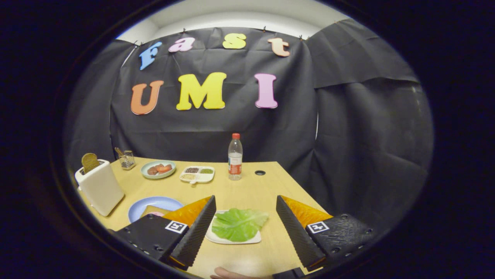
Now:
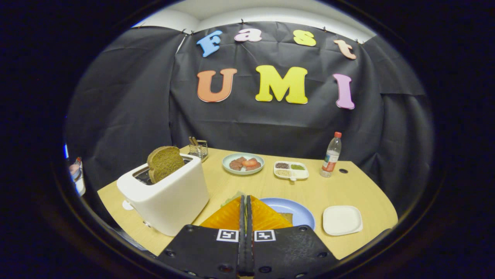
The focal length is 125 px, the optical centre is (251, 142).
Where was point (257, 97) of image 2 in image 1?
[178, 107]
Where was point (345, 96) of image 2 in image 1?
[267, 95]
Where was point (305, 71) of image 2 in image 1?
[224, 75]
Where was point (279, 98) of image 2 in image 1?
[197, 105]
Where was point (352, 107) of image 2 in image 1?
[274, 105]
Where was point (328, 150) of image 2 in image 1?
[229, 152]
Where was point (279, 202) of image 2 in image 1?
[167, 201]
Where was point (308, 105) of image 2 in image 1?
[226, 109]
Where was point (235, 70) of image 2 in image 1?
[162, 82]
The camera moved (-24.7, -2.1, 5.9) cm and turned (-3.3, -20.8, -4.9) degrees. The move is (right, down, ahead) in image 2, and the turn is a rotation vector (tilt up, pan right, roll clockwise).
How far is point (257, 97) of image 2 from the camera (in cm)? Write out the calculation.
Match in image 1: (178, 107)
Lens distortion: too large to triangulate
Depth ≈ 79.2 cm
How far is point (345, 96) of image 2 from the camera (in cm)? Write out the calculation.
Match in image 1: (267, 95)
Lens distortion: too large to triangulate
Depth ≈ 64.5 cm
